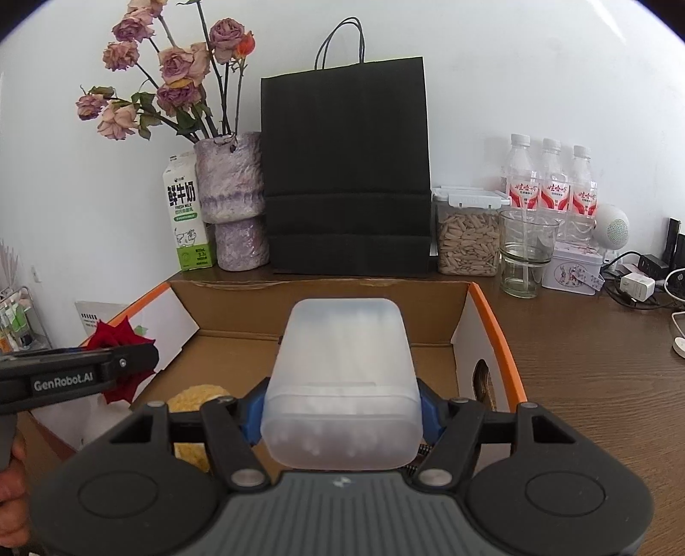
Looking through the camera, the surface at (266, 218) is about 0.531 metres away.
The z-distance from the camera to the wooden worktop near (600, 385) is 0.222 metres.
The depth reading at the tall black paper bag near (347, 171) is 0.426 metres.
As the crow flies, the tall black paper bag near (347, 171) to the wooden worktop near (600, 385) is 0.412 metres.
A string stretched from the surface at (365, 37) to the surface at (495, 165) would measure 0.319 metres.
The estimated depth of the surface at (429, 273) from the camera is 0.474 metres.
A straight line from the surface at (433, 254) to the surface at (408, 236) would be 0.062 metres long.
